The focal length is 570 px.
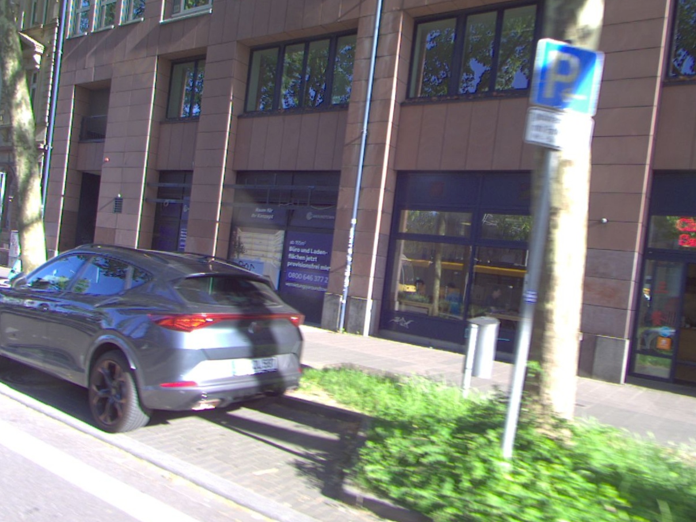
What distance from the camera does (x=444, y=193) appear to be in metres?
12.9

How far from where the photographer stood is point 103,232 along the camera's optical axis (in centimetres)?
2008

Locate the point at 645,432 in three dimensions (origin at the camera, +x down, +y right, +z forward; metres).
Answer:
(1.92, 3.48, 6.39)

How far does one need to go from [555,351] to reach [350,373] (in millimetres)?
3713

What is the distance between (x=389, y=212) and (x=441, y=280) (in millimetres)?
4254

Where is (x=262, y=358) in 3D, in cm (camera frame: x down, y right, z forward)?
(84, -77, 511)

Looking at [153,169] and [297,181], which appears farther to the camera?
[153,169]

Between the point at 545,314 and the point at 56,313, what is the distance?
4.40m

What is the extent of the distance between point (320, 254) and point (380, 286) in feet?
7.26

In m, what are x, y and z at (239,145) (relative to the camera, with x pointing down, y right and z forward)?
(-3.22, -3.14, 16.90)

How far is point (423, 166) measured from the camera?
43.0 ft

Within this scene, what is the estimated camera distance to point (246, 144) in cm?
1671

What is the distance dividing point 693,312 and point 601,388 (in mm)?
11936

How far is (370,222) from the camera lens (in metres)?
13.3

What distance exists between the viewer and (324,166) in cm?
1484

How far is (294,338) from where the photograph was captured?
5346 mm

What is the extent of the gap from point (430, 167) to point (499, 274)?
8822mm

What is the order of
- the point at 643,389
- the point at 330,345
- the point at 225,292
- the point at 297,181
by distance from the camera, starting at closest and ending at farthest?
the point at 225,292 < the point at 643,389 < the point at 330,345 < the point at 297,181

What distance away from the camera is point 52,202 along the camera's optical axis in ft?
73.3

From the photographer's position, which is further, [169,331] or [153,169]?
[153,169]

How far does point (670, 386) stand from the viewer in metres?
9.69

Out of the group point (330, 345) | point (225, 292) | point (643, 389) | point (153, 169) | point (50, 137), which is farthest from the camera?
point (50, 137)

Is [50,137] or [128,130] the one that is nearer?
[128,130]
